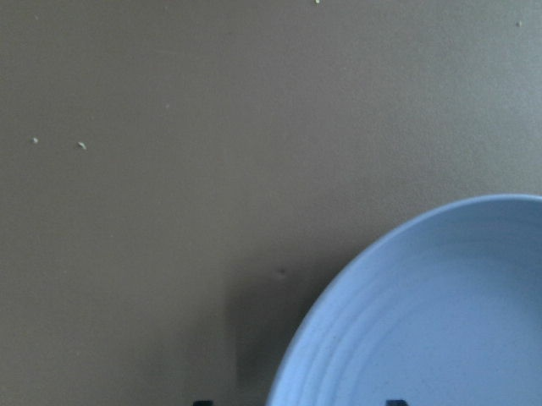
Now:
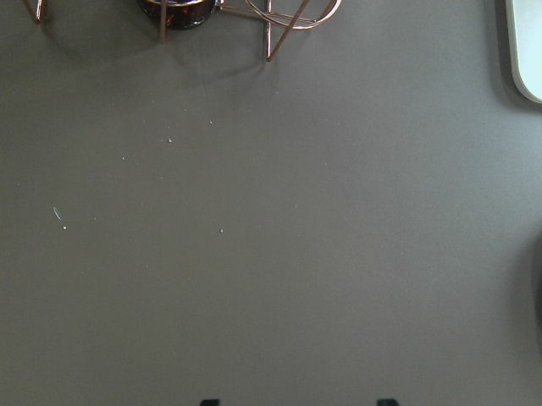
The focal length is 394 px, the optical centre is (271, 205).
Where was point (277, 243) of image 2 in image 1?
out of view
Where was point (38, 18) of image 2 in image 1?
out of view
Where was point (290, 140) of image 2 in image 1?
out of view
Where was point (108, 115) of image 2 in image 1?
out of view
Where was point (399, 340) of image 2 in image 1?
out of view
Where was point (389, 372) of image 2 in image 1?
out of view
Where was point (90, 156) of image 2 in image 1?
out of view
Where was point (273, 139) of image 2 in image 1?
out of view
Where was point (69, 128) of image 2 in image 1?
out of view
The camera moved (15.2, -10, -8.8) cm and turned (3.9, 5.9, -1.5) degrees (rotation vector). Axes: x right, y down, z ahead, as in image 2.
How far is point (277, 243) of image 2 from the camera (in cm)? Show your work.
In image 1: out of view, so can't triangulate
Depth ≈ 32.7 cm
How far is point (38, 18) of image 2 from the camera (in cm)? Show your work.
In image 1: out of view, so can't triangulate
Depth ≈ 28.8 cm
